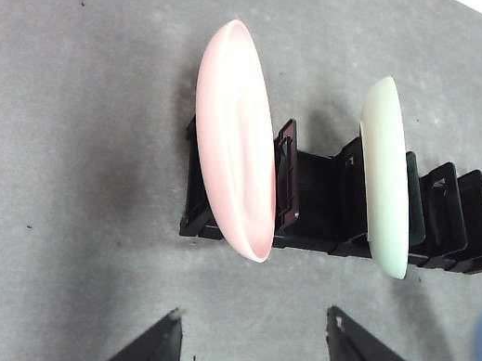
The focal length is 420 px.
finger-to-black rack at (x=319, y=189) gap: 367 mm.
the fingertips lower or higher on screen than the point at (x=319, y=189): Lower.
